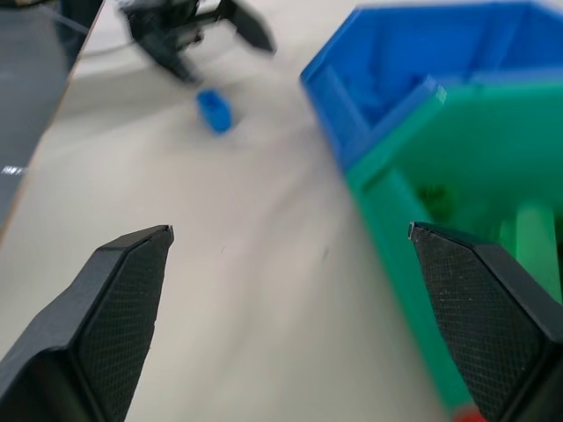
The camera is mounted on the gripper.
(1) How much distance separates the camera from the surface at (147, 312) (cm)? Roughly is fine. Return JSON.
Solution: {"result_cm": 8}
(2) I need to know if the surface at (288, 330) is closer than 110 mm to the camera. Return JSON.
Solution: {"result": false}
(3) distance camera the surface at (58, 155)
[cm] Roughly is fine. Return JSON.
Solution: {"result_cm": 28}
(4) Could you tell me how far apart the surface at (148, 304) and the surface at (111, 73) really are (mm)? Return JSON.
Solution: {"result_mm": 368}
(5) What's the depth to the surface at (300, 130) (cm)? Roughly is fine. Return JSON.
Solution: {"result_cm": 29}
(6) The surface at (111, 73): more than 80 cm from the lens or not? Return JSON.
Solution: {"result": false}
